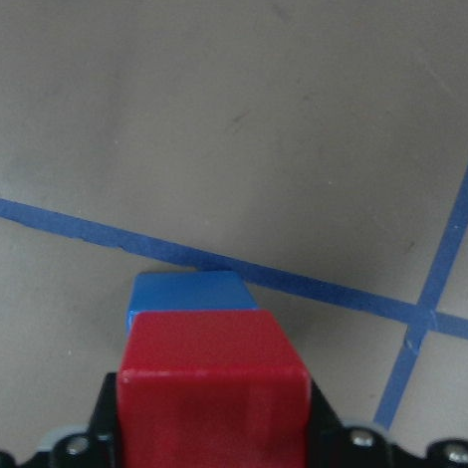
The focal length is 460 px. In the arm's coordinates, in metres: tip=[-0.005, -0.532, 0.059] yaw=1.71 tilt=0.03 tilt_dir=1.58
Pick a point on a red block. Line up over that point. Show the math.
Red block: pixel (214, 389)
Where the gripper would land: (205, 395)
Gap right in the picture ≈ -0.001 m
Gap up in the picture ≈ 0.017 m
Picture right, in the arm's axes = (cos(yaw), sin(yaw)) = (cos(1.71), sin(1.71)) = (-0.139, 0.990)
Picture up, in the arm's axes = (-sin(yaw), cos(yaw)) = (-0.990, -0.139)
Move = gap right × picture right + gap up × picture up = -0.001 × (-0.139, 0.990) + 0.017 × (-0.990, -0.139) = (-0.017, -0.003) m
Goal = tip + move = (-0.005, -0.532) + (-0.017, -0.003) = (-0.022, -0.535) m
Length of the move = √((-0.017)² + (-0.003)²) = 0.017 m
Lined up before moving (within 0.02 m)? 0.017 < 0.02, so yes
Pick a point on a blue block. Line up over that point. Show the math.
Blue block: pixel (188, 292)
Where the gripper would land: (205, 395)
Gap right in the picture ≈ -0.003 m
Gap up in the picture ≈ 0.028 m
Picture right, in the arm's axes = (cos(yaw), sin(yaw)) = (cos(1.71), sin(1.71)) = (-0.139, 0.990)
Picture up, in the arm's axes = (-sin(yaw), cos(yaw)) = (-0.990, -0.139)
Move = gap right × picture right + gap up × picture up = -0.003 × (-0.139, 0.990) + 0.028 × (-0.990, -0.139) = (-0.027, -0.007) m
Goal = tip + move = (-0.005, -0.532) + (-0.027, -0.007) = (-0.032, -0.539) m
Length of the move = √((-0.027)² + (-0.007)²) = 0.028 m
Lined up before moving (within 0.02 m)? 0.028 ≥ 0.02, so no
